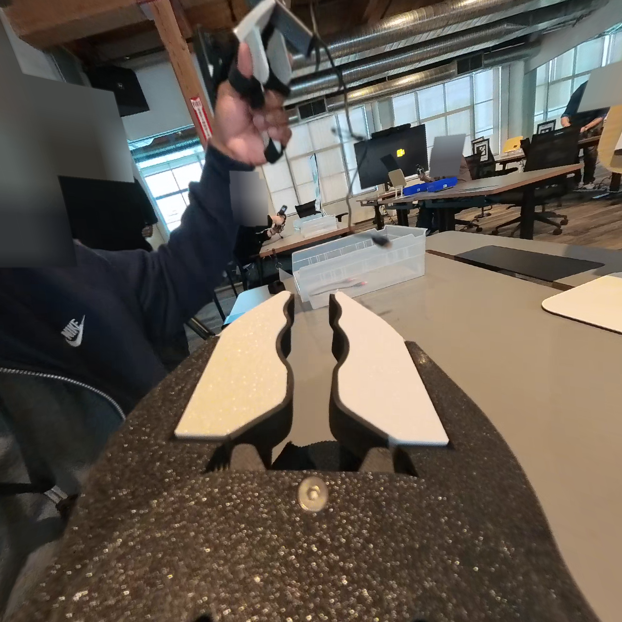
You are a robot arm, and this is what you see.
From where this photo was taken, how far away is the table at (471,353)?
31.8 centimetres or so.
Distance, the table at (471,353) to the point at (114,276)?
It's about 48.8 centimetres.
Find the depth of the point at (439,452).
6.2 centimetres or so.
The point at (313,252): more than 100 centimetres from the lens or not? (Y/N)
N.
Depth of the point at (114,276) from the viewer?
Depth: 37.1 centimetres.
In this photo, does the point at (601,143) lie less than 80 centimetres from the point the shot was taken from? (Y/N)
Y.
